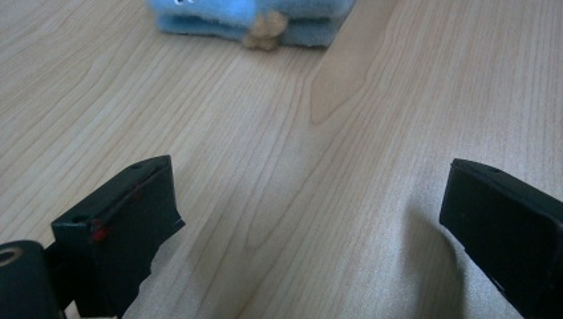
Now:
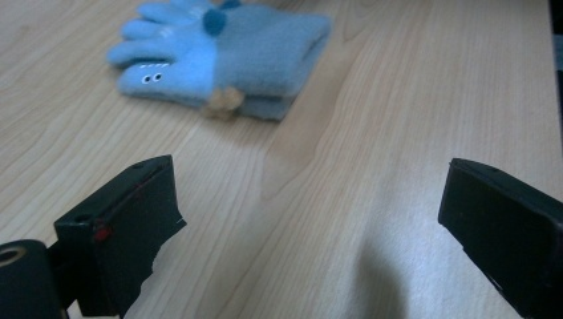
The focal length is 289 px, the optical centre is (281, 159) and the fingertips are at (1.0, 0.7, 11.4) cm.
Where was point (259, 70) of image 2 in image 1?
out of view
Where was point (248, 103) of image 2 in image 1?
[293, 28]
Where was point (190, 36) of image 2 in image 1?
out of view
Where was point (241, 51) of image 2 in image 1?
out of view
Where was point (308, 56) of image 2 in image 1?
out of view
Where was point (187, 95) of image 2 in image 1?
[228, 21]
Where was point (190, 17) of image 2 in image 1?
out of view
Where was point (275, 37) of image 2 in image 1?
out of view
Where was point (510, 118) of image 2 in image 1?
out of view
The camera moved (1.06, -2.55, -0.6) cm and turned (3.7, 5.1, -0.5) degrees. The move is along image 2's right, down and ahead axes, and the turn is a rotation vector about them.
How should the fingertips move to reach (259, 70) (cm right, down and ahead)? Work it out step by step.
Same point in image 1: out of view, so can't triangulate
Depth ≈ 13.5 cm
Right of the camera = (x − centre x) × depth / focal length = (259 − 281) × 13.5 / 289 = -1.0 cm
Down from the camera = (y − centre y) × depth / focal length = (70 − 159) × 13.5 / 289 = -4.2 cm
From the fingertips = (right, down, depth) − fingertips = (-1.0, -4.2, 13.5) − (1.0, 0.7, 11.4) = (-2.0, -4.9, 2.1) cm
If I closed now, would that point be between the fingertips? no
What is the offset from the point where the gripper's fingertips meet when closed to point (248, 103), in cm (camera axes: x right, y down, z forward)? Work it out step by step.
Same point in image 1: (293, 28)
Lens distortion: small
Corrected for the turn = (293, 28) rotated by (-3.7, -5.1, 0.5) degrees = (268, 50)
Shift in y = 50 − 103 = -53 px
Pixels from centre = 50 − 159 = -109 px
Depth = (focal length × move down − pixels from centre × move ahead) / shift = (289 × (-2.55) − (-109) × (-0.6)) / (-53) = (-736.95 − 65.4) / (-53) = -802.35 / (-53) = 15.1 cm
Right of the camera = (x − centre x) × depth / focal length = (248 − 281) × 15.1 / 289 = -1.7 cm
Down from the camera = (y − centre y) × depth / focal length = (103 − 159) × 15.1 / 289 = -2.9 cm
From the fingertips = (right, down, depth) − fingertips = (-1.7, -2.9, 15.1) − (1.0, 0.7, 11.4) = (-2.7, -3.6, 3.7) cm
If I closed now, would that point be between the fingertips? no
